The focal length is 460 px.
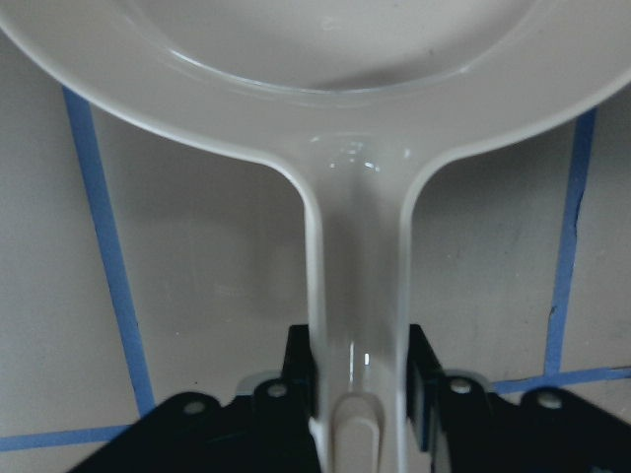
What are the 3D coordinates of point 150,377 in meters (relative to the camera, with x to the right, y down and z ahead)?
(-0.096, 0.079, 0.254)

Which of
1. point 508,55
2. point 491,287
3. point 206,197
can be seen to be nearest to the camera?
point 508,55

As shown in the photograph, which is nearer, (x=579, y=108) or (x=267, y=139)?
(x=579, y=108)

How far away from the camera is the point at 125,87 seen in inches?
5.96

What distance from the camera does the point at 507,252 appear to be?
0.249 meters

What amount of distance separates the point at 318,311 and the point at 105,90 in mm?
97

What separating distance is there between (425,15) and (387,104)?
0.136 feet

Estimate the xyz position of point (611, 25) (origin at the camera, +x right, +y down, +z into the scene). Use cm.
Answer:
(9.7, -7.1, 15.4)

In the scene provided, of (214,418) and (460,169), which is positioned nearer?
(214,418)

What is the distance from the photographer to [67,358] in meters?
0.246

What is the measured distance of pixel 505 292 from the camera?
257mm

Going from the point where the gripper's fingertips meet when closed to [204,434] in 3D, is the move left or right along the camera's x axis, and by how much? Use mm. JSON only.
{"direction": "left", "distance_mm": 37}

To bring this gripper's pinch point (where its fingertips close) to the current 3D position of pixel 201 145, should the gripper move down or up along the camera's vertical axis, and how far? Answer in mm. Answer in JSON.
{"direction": "up", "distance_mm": 67}

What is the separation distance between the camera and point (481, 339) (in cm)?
26.6

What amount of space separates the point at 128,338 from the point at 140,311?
1.8 centimetres

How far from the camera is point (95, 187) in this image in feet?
0.715

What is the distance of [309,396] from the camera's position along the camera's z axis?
0.127m

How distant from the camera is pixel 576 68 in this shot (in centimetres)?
15.4

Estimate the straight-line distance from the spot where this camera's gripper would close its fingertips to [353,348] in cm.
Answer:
0.2

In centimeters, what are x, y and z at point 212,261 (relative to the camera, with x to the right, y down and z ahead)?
(-5.7, 1.3, 23.5)

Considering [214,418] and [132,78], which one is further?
[132,78]

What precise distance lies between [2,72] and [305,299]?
17.3 cm

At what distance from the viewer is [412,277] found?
249 mm

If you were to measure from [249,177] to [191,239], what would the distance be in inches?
1.71

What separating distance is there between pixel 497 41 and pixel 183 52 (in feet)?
0.433

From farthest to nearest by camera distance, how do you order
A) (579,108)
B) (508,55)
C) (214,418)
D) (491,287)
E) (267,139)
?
(491,287) → (508,55) → (267,139) → (579,108) → (214,418)

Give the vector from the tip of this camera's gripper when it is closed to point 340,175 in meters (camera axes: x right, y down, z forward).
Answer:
(-0.005, -0.060, 0.003)
